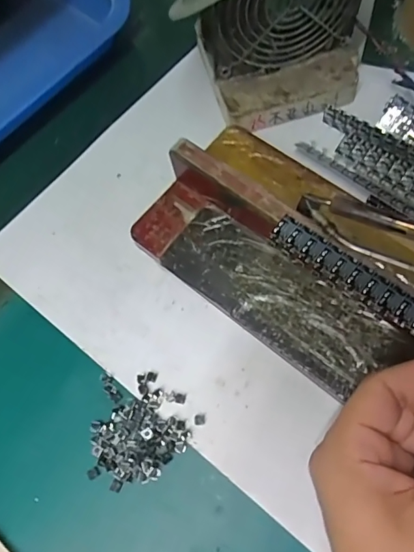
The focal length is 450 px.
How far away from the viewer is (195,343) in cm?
32.1

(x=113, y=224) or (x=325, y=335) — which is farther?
(x=113, y=224)

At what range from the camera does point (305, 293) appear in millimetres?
309

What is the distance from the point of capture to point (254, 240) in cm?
32.8

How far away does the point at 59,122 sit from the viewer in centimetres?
41.6

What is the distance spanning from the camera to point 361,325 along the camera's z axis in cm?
29.7

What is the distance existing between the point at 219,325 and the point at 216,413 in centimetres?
5.9

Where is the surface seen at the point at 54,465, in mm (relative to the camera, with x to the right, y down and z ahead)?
(-97, 121, 297)

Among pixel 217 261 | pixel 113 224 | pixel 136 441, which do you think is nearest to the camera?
pixel 136 441

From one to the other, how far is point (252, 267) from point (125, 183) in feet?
0.432

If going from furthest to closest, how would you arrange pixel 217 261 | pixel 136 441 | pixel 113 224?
pixel 113 224 > pixel 217 261 > pixel 136 441

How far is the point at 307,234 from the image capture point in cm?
27.5

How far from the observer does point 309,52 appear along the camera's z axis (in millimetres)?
367

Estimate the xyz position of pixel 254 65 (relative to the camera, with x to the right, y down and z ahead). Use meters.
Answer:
(0.038, -0.170, 0.363)

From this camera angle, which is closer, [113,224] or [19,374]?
[19,374]

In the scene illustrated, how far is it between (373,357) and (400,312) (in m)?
0.048

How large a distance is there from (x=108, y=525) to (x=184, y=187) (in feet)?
0.772

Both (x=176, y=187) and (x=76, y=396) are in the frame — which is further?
(x=176, y=187)

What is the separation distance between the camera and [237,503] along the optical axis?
0.918 feet

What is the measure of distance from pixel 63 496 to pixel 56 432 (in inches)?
1.54

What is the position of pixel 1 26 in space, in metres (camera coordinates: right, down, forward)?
(-0.210, -0.256, 0.478)

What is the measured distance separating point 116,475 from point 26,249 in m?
0.181

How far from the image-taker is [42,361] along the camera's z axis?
0.328 metres
